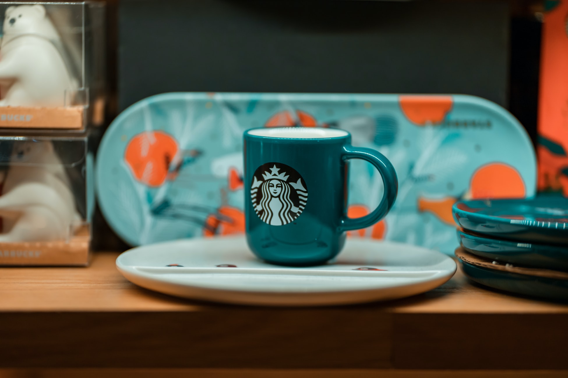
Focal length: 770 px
Compute the real length of the decorative oval tray. Report lengths in cm. Round it.
Answer:
40
I need the length of the mug rim. Report lengths in cm. Round it.
Answer:
8
How far back from the lens is the white oval plate? Report lengths in cm. Round it.
Answer:
55
Roughly how long would you say the white oval plate is? Report lengths in cm. Round it.
Answer:
25
Tell me the distance from the viewpoint to the teal ceramic mug. Report lengths in cm. Round it.
Answer:
60
